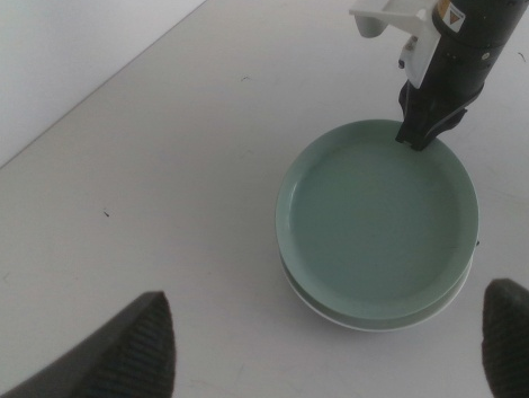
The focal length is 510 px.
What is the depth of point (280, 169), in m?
0.577
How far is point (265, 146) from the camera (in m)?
0.597
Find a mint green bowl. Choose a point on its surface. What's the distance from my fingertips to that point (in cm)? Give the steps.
Where the fingertips would meet: pixel (331, 328), depth ≈ 11.9 cm
Mint green bowl: pixel (376, 211), depth ≈ 45.9 cm
Ahead = object depth - fingertip depth = 45.9 - 11.9 = 34.0 cm
Right of the fingertips ≈ 5.2 cm
Down from the fingertips ≈ -1.6 cm
Distance = sqrt(ahead^2 + right^2 + down^2) = sqrt(34.0^2 + 5.2^2 + (-1.6)^2) = 34.4 cm
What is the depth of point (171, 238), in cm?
54.3
